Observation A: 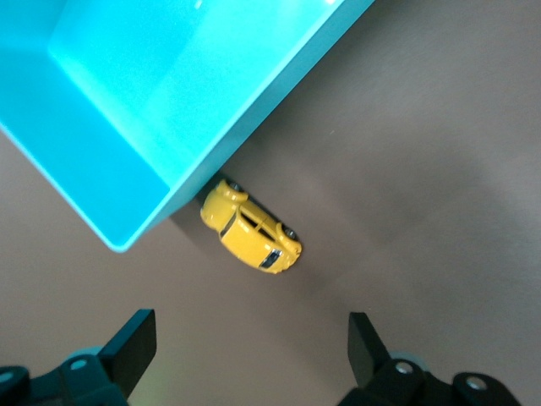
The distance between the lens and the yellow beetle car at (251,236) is 11.8 inches.
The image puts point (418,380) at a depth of 3.9 inches.
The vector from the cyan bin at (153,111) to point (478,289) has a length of 13.5 inches.
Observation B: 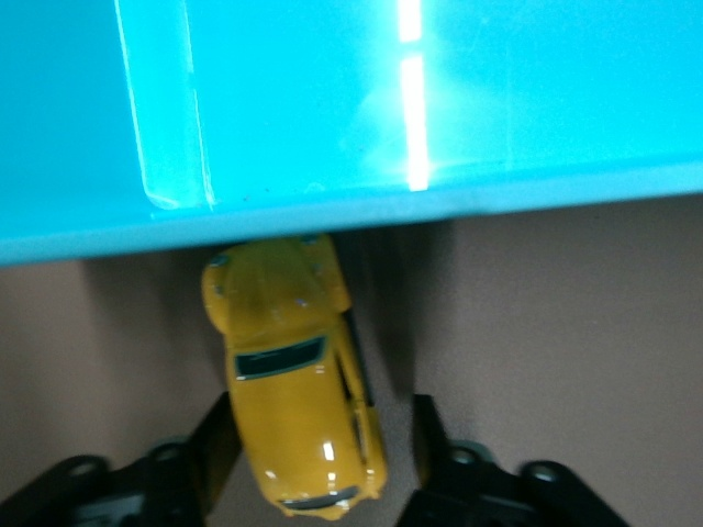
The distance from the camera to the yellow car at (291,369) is 5.0 inches.
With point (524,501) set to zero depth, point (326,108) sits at 2.0 inches.
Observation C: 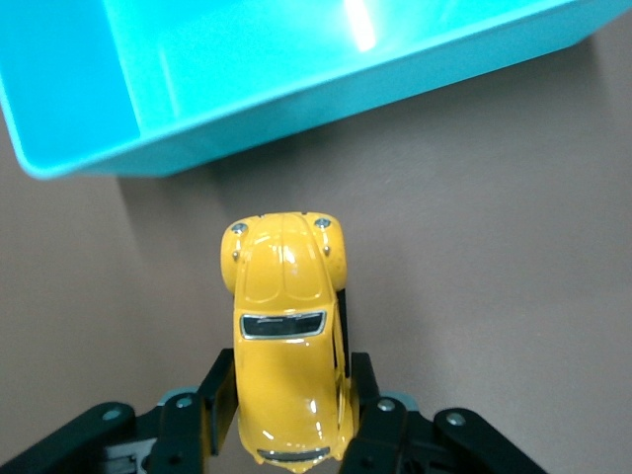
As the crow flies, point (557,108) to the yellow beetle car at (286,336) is 9.0 inches.
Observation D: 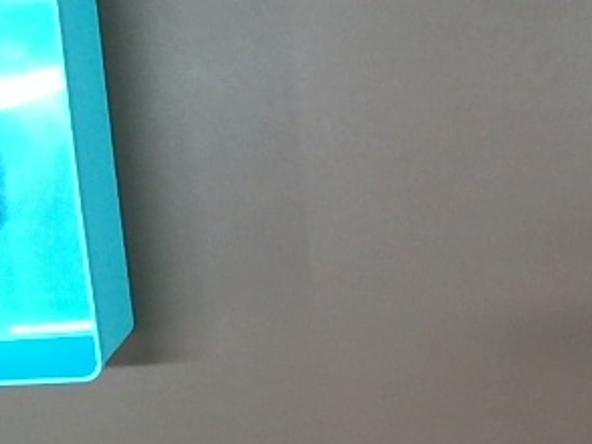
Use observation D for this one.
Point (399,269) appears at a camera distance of 26.3 inches.
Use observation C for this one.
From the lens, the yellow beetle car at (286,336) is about 5.3 inches away.
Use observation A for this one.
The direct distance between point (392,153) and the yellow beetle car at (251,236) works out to 5.5 inches.
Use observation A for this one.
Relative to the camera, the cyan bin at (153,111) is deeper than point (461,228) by 2.2 inches.
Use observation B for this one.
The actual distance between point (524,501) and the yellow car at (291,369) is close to 2.8 inches.
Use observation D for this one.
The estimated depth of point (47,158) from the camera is 27.6 inches.
